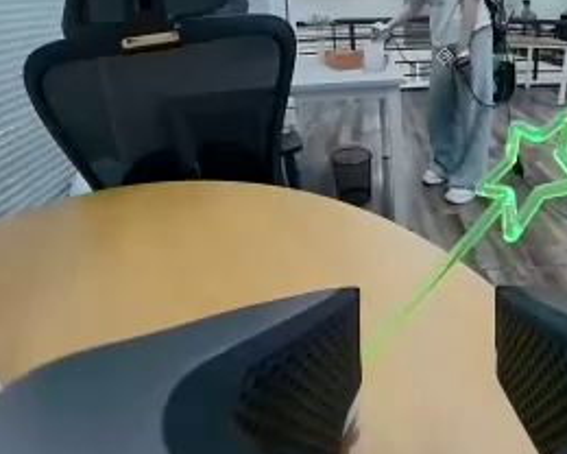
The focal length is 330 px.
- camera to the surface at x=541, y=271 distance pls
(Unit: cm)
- 112 centimeters or so.
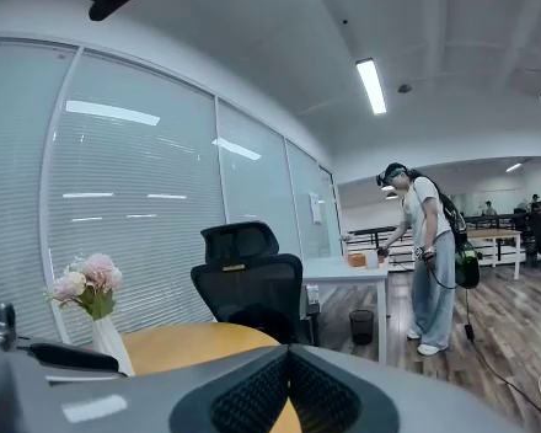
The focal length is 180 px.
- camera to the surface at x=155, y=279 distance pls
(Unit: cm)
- 91 centimeters or so.
